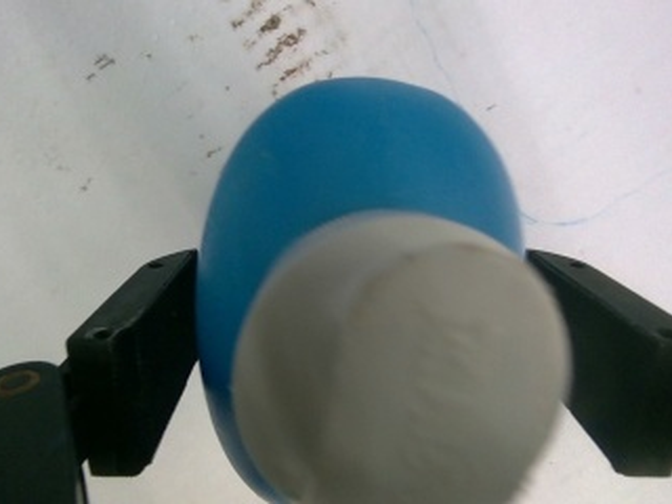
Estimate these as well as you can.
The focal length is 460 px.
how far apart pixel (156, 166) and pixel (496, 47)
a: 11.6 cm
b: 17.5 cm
b

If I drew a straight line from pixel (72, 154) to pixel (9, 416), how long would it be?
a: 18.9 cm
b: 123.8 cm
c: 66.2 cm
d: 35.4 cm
a

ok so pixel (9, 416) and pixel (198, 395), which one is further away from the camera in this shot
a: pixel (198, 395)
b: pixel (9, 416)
a

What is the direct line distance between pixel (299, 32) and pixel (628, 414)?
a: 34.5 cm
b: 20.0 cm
b

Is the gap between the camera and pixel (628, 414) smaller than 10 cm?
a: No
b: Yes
b

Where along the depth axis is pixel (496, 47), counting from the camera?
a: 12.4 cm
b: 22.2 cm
b

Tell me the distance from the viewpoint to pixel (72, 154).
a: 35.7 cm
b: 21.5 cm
b

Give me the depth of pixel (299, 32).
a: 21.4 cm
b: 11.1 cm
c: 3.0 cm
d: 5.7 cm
a

